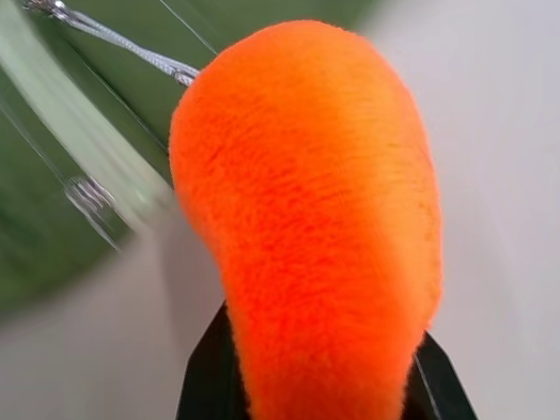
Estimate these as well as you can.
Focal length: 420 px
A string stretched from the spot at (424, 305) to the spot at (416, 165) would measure 0.021 m.
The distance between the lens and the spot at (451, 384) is 0.062 m.
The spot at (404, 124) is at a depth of 0.067 m.
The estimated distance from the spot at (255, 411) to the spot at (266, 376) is 0.006 m.
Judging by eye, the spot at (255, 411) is 0.059 m from the camera.
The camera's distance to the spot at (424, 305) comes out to 0.062 m.
